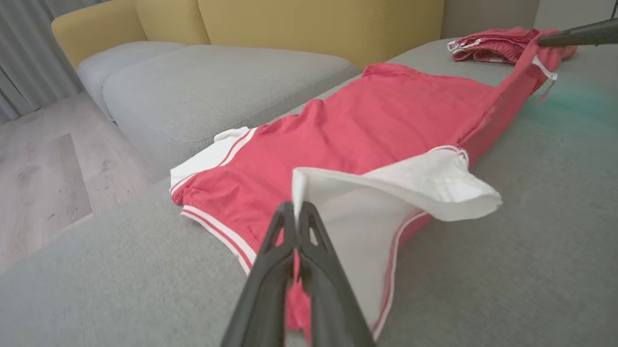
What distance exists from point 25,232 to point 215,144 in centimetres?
113.9

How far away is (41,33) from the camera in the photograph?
2.458 m

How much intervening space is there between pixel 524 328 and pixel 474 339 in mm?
35

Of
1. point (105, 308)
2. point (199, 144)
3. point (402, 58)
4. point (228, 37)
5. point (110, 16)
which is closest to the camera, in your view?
point (105, 308)

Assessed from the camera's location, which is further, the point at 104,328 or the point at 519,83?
the point at 519,83

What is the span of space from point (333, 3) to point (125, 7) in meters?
2.176

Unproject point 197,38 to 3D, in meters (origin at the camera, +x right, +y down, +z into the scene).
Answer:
(-0.636, -0.768, 1.572)

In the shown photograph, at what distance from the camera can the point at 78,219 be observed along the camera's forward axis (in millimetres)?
974

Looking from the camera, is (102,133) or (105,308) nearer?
(105,308)

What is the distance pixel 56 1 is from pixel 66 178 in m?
2.372

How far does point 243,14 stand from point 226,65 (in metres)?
0.434

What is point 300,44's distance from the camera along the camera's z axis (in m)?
0.984

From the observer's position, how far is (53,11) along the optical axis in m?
2.463

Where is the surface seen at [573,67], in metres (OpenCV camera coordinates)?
(0.414, -0.166, 0.439)

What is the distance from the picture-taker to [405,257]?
0.212m

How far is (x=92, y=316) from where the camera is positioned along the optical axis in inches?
8.30

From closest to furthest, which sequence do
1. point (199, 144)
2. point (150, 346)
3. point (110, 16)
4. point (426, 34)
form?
point (150, 346), point (199, 144), point (426, 34), point (110, 16)

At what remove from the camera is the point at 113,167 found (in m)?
1.262

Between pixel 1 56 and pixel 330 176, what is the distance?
374.1cm

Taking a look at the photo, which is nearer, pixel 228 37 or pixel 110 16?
pixel 228 37

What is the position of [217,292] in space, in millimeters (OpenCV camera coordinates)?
(-72, 94, 209)

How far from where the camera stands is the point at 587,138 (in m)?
0.300

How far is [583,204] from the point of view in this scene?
0.237m
